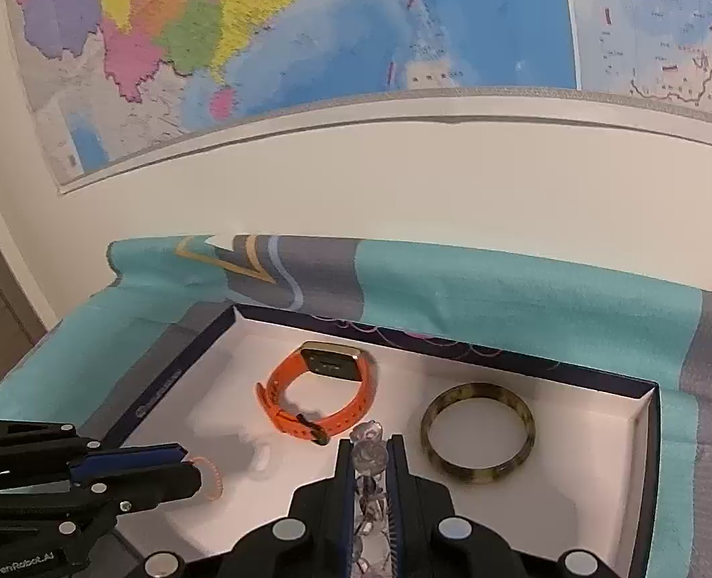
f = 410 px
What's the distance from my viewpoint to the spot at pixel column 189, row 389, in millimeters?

About 272 millimeters.

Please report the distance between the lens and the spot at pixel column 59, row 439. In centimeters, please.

About 15.5 centimeters.

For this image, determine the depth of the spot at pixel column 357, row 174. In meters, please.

About 0.302 meters.

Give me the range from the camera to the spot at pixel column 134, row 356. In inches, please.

About 13.5 inches.

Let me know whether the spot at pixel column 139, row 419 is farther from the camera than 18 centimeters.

Yes.

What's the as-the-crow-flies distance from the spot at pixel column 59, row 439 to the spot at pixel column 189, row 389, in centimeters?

About 12.1 centimeters.

